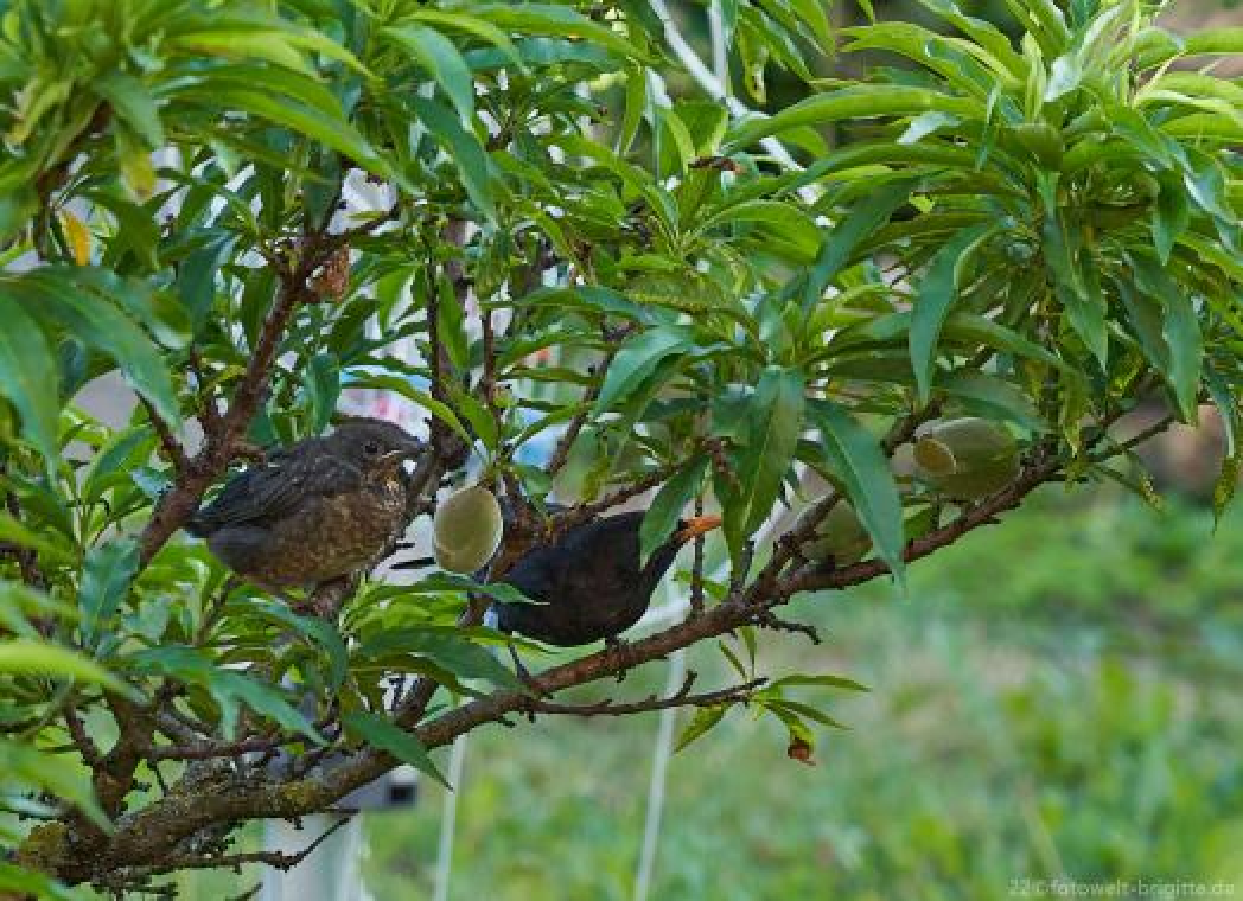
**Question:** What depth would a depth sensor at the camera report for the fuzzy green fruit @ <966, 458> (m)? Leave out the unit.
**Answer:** 1.47

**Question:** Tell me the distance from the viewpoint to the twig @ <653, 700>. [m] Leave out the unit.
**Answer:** 1.54

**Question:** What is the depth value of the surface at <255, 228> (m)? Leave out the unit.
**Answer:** 1.39

